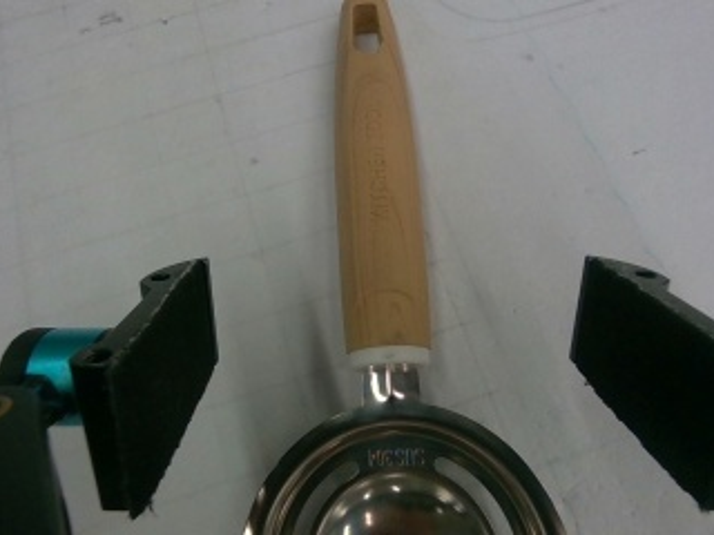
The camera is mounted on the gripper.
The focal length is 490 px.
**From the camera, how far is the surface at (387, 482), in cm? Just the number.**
11

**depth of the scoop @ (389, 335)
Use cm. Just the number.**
12

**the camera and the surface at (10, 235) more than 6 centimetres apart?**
yep

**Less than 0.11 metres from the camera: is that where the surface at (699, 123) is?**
nope

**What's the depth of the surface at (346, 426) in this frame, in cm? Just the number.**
11

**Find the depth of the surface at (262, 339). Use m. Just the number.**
0.14

